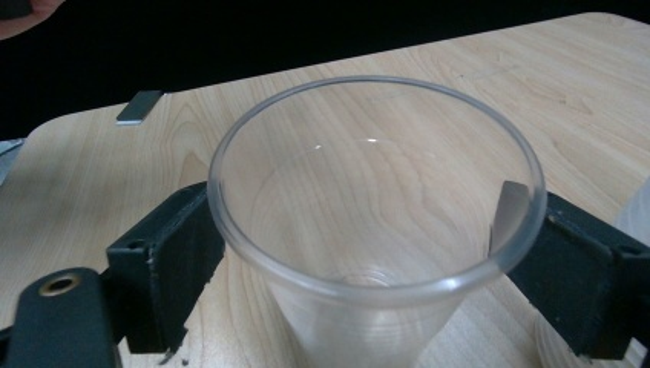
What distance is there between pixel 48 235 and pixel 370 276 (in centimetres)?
17.7

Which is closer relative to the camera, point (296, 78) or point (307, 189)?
point (307, 189)

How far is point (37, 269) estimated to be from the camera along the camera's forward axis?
0.166 meters

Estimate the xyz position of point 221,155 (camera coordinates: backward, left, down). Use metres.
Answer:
(-0.079, 0.024, -0.007)

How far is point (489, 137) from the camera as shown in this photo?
87 millimetres

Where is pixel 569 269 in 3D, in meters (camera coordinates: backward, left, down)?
(-0.070, -0.052, 0.018)

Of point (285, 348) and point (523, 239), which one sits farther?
point (285, 348)

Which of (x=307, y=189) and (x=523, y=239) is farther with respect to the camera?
(x=307, y=189)

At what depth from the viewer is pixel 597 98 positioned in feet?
0.840

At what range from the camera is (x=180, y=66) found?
630 mm

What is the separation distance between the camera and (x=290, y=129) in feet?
0.332

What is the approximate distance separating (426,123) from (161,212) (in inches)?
3.02

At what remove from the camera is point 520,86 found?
274 mm

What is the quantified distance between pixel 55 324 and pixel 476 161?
0.098 meters

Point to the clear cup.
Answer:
(376, 223)

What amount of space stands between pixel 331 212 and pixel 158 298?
3.16 inches

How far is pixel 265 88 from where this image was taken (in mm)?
293

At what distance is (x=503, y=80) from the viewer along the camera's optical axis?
0.282 m
